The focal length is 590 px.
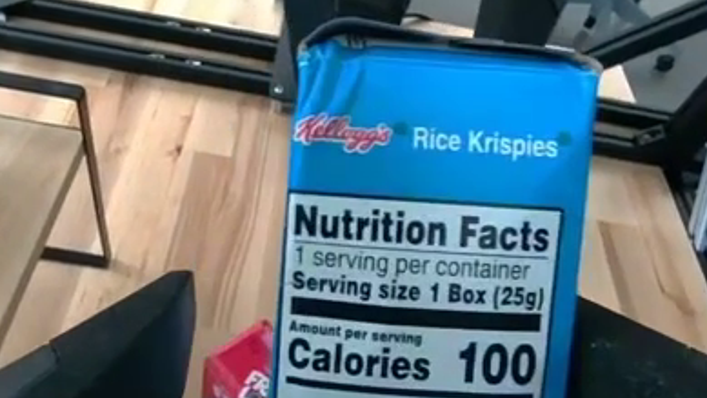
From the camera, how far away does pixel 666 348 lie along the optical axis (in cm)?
7.9

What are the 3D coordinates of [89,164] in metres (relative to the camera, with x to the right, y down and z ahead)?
(-0.166, -0.022, 0.356)

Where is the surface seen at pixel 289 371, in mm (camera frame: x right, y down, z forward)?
(-9, 23, 79)

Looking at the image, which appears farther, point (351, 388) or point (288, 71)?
point (288, 71)

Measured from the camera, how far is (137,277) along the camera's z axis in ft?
1.445

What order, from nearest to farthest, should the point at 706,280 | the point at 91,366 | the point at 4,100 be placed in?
the point at 91,366, the point at 4,100, the point at 706,280

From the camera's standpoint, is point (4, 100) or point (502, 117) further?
point (4, 100)

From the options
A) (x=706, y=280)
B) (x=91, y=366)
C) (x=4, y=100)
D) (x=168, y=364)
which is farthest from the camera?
(x=706, y=280)

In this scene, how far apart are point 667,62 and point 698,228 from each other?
191.7 cm

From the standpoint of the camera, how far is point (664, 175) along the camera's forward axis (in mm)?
653

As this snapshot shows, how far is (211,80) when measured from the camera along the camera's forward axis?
1.914 ft

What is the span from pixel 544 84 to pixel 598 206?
56.7 cm

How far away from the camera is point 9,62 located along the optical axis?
547 millimetres

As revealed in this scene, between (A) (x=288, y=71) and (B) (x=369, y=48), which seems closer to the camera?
(B) (x=369, y=48)

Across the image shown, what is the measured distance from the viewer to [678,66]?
226.7 cm

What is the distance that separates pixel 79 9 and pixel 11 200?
1.212 feet

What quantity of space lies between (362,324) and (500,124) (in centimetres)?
3.2

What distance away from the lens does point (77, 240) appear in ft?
1.462

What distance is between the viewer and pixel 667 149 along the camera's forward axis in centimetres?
64.1

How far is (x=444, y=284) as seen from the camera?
79mm

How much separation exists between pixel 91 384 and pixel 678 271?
1.990ft

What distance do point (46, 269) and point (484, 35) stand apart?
405 millimetres

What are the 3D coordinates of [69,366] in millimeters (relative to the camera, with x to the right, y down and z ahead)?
(-33, 19, 65)
